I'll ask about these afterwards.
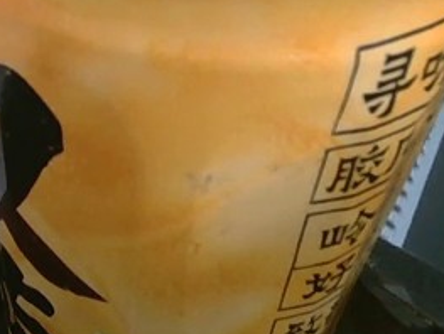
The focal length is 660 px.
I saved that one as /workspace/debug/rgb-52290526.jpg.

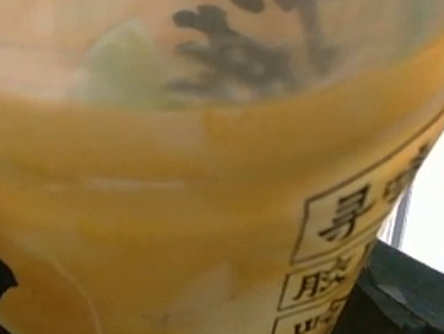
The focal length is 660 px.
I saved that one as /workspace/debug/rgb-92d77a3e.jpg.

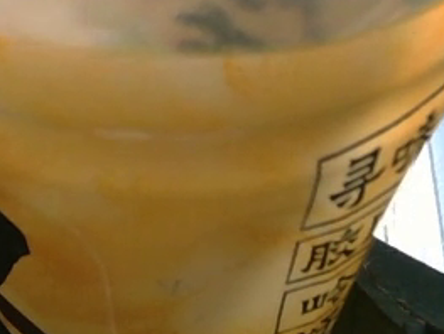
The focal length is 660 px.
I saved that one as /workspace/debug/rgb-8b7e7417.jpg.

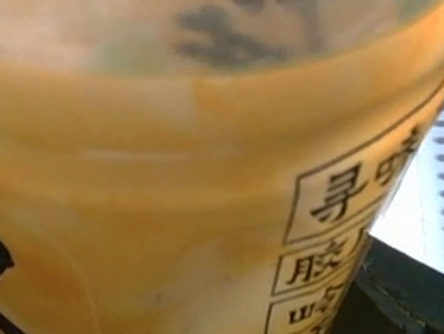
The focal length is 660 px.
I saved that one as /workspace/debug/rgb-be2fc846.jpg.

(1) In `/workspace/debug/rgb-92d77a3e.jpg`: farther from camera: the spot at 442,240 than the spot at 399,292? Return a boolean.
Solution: true
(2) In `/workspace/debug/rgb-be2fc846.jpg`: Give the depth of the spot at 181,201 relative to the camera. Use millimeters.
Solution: 63mm
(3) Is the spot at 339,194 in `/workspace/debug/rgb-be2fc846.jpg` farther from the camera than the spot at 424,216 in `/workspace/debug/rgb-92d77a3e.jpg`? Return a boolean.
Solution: false
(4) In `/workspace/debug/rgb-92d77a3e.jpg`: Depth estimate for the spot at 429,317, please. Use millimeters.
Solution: 81mm
